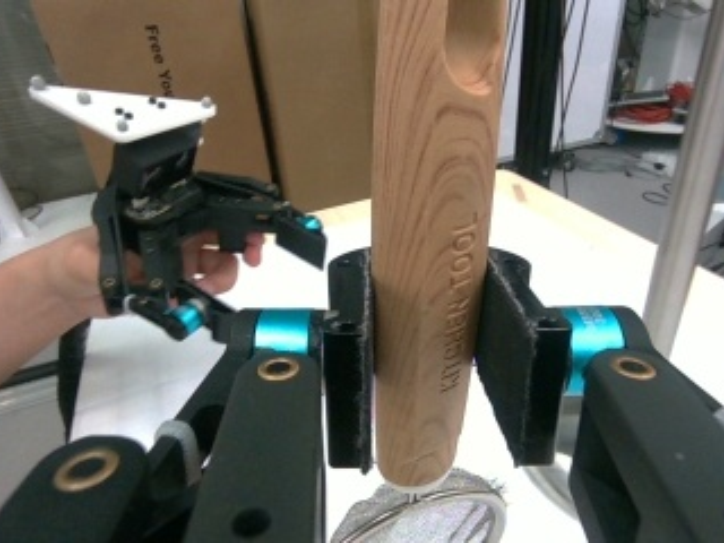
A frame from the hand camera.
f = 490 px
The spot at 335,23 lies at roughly 174 centimeters from the camera.
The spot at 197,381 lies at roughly 40 centimeters from the camera.
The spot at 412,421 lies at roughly 10 centimeters from the camera.
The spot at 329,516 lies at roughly 29 centimeters from the camera.
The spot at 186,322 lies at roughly 24 centimeters from the camera.
